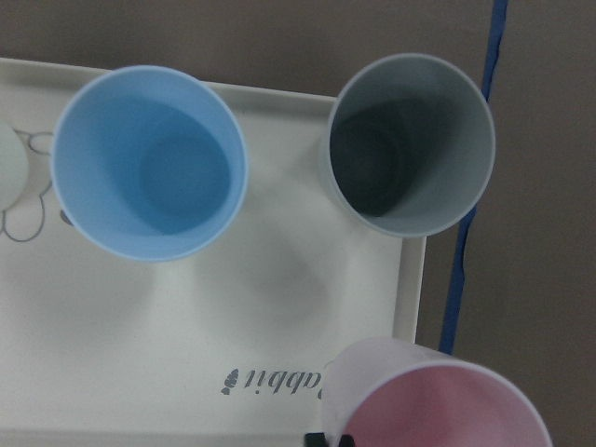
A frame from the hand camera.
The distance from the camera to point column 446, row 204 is 21 centimetres.
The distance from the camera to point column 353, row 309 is 27 centimetres.
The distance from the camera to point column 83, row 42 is 25 centimetres.
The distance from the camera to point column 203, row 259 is 26 centimetres.
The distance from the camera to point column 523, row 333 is 29 centimetres.
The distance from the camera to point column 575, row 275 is 30 centimetres.
